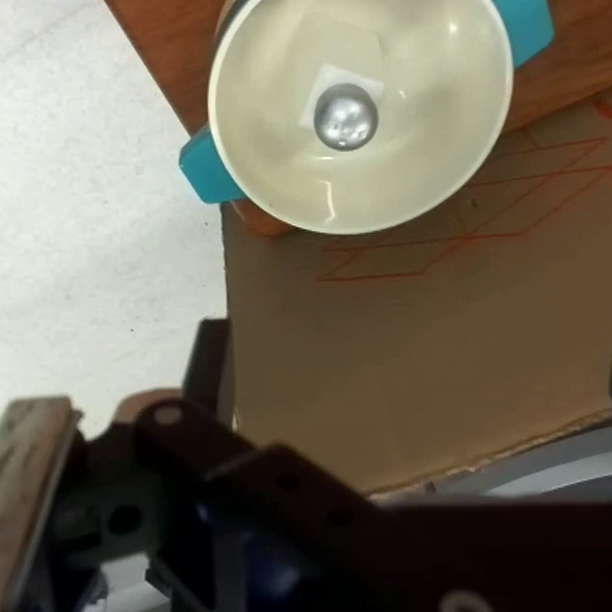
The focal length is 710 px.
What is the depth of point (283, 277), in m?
0.375
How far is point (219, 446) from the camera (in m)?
0.108
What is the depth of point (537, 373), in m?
0.263
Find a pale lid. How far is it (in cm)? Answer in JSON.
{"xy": [420, 161], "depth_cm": 30.9}
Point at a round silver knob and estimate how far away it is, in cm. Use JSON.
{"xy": [344, 117], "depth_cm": 26.8}
